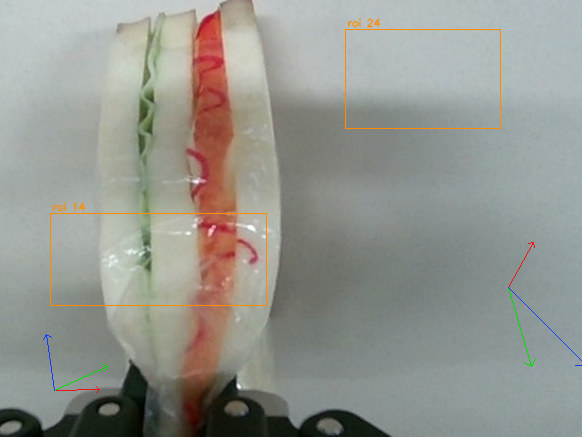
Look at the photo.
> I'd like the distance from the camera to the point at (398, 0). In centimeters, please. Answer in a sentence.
The depth of the point at (398, 0) is 20.7cm.
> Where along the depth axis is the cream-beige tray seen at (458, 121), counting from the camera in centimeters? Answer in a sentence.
The distance between the lens and the cream-beige tray seen at (458, 121) is 22.6cm.
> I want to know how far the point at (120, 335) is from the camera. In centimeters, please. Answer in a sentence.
By my estimate, the point at (120, 335) is 13.1cm from the camera.
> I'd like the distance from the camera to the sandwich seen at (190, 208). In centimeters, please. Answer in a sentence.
In this image, the depth of the sandwich seen at (190, 208) is roughly 13.8cm.
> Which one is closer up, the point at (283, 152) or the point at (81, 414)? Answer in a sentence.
Depth-wise, of the point at (283, 152) and the point at (81, 414), the nearer is the point at (81, 414).
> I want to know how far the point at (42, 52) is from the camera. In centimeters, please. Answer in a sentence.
Relative to the camera, the point at (42, 52) sits at a depth of 19.4cm.
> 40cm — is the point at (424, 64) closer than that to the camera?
yes
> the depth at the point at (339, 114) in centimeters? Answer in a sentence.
From the lens, the point at (339, 114) is about 21.8cm away.
